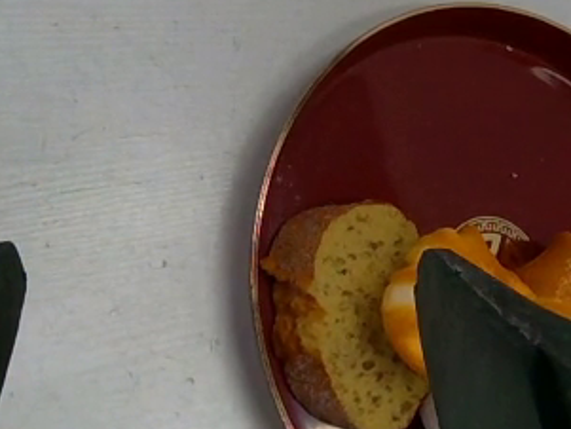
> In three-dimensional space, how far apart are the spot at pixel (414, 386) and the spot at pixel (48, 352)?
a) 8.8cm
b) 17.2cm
b)
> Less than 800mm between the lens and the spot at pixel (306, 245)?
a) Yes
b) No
a)
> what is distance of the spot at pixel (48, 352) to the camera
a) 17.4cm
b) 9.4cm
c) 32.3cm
c)
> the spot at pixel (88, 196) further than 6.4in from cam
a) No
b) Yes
b)
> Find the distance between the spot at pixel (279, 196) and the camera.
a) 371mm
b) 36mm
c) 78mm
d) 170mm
a)
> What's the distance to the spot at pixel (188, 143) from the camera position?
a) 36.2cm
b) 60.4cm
a)
